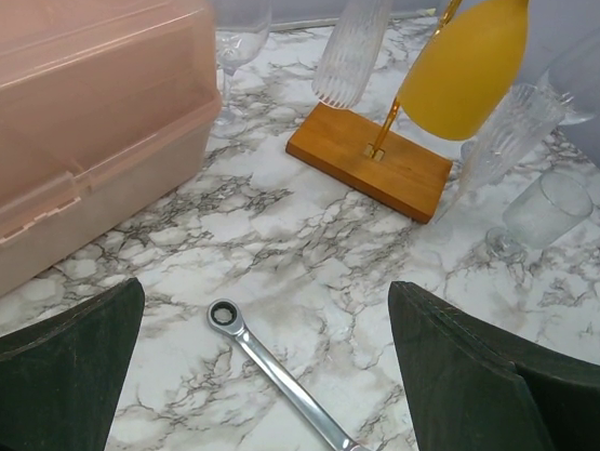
What distance separates the surface at 420,39 from the camera in millimetres? No need to be exact.
~851 mm

Okay, the surface at 10,344 versus the surface at 591,349: which one's closer to the camera?
the surface at 10,344

Which sits in front relative to the camera, the surface at 241,23 or the surface at 245,195?
the surface at 241,23

Roughly how far is the surface at 583,284 from the surface at 241,23 in the actual scene in millimetres? No need to be exact.
~547 mm

Check whether the surface at 263,442 lies at a greater depth than the surface at 583,284. (Y/N)
N

Distance between the surface at 420,39 and the surface at 263,442 please
Report lengths in millimetres. No need to be exact.
~787 mm

